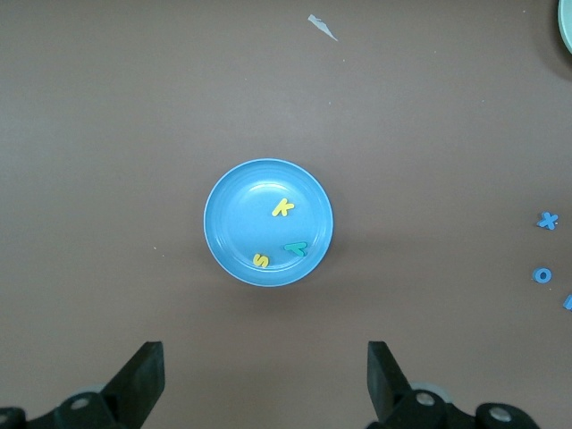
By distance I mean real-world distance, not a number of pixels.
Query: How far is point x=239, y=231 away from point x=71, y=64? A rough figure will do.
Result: around 36 cm
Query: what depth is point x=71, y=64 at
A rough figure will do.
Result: around 53 cm
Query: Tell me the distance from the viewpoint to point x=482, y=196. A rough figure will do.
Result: around 54 cm
